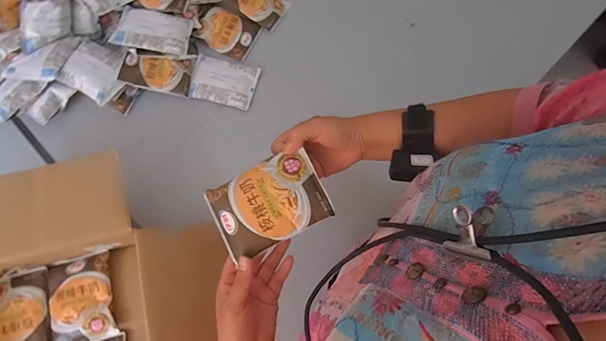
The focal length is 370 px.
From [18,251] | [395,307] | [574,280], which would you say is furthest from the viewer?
[18,251]

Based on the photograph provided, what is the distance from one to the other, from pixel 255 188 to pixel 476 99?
10.76 inches

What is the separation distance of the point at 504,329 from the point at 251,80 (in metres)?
0.622

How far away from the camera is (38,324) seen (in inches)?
21.42

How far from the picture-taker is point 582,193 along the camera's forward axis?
21.2 cm

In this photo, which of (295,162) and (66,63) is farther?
(66,63)

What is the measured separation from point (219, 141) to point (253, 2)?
304 mm

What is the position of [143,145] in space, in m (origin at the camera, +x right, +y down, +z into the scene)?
(-0.300, -0.047, 0.689)

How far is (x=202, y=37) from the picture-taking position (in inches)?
29.24

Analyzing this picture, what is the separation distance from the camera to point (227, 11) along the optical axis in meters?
0.755

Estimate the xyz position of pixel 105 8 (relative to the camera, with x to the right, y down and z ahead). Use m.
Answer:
(-0.352, -0.288, 0.654)

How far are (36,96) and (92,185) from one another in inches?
9.83

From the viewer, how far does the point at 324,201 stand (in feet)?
1.374

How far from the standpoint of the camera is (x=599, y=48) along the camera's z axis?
1.546 m

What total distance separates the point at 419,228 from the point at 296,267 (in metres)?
0.390

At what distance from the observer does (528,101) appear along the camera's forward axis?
391mm

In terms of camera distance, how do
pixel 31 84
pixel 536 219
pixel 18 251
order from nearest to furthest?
pixel 536 219
pixel 18 251
pixel 31 84

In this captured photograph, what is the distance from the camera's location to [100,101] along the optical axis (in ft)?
2.132

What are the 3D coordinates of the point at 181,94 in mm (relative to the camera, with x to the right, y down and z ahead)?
(-233, -145, 699)

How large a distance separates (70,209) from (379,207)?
510 millimetres

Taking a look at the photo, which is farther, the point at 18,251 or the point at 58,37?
the point at 58,37

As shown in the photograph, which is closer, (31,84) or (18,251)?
(18,251)

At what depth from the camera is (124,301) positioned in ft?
1.886
